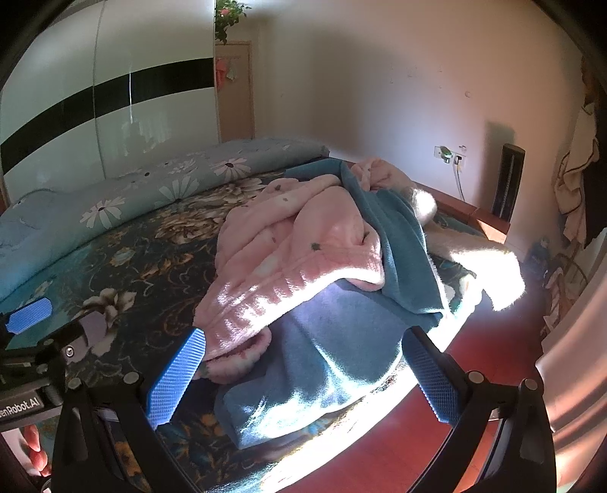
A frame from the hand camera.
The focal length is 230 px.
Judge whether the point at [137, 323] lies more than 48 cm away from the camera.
No
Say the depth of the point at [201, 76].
Depth: 131.3 cm.
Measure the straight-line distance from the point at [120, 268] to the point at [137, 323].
It comes to 19.4 cm.
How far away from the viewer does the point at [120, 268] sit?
Around 37.8 cm.
